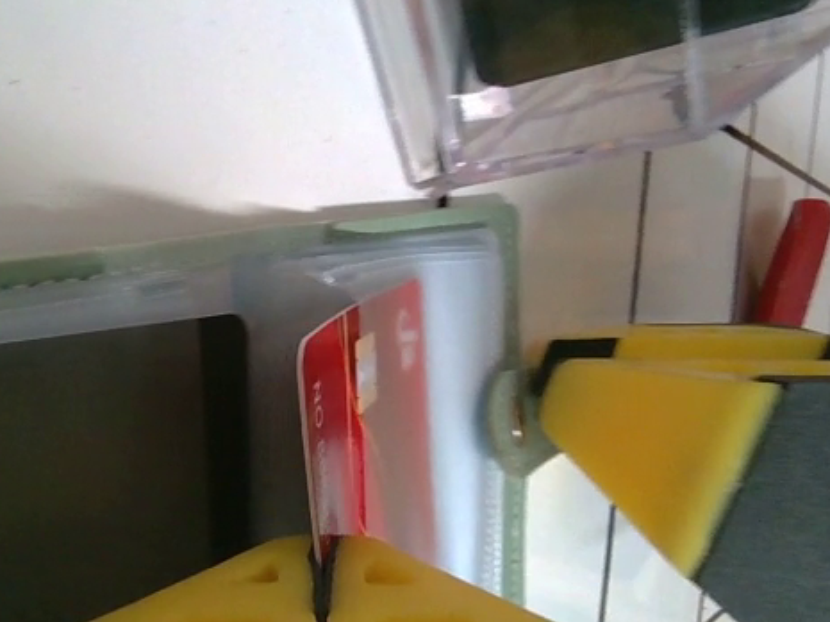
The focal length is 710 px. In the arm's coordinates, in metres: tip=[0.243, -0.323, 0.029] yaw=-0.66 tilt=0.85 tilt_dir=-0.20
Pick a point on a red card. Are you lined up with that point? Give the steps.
Red card: at (370, 419)
Where the gripper would land if lowered vertically: (233, 530)
Error right in the image ≈ 0.023 m
Error up in the image ≈ 0.014 m
Image right, in the arm's axes = (cos(yaw), sin(yaw)) = (cos(-0.66), sin(-0.66)) = (0.790, -0.613)
Image up, in the arm's axes = (-sin(yaw), cos(yaw)) = (0.613, 0.790)
Move = error right × image right + error up × image up = 0.023 × (0.790, -0.613) + 0.014 × (0.613, 0.790) = (0.027, -0.003) m
New position = tip + move = (0.243, -0.323) + (0.027, -0.003) = (0.270, -0.326) m
Length of the move = √(0.027² + (-0.003)²) = 0.027 m
Lined up (within 0.02 m)? 0.027 ≥ 0.02, so no
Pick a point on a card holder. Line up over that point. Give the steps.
Card holder: at (102, 272)
Where the gripper would land if lowered vertically: (233, 530)
Error right in the image ≈ -0.018 m
Error up in the image ≈ 0.039 m
Image right, in the arm's axes = (cos(yaw), sin(yaw)) = (cos(-0.66), sin(-0.66)) = (0.790, -0.613)
Image up, in the arm's axes = (-sin(yaw), cos(yaw)) = (0.613, 0.790)
Move = error right × image right + error up × image up = -0.018 × (0.790, -0.613) + 0.039 × (0.613, 0.790) = (0.010, 0.042) m
New position = tip + move = (0.243, -0.323) + (0.010, 0.042) = (0.253, -0.281) m
Length of the move = √(0.010² + 0.042²) = 0.043 m
Already lined up (within 0.02 m)? 0.043 ≥ 0.02, so no
